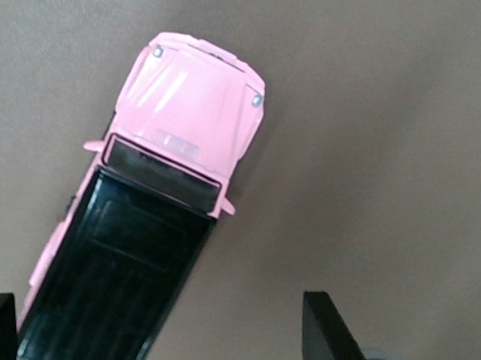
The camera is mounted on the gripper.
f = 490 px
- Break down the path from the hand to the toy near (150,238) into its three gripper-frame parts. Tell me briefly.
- Move the gripper 0.003 m to the left, 0.023 m up and 0.005 m back.
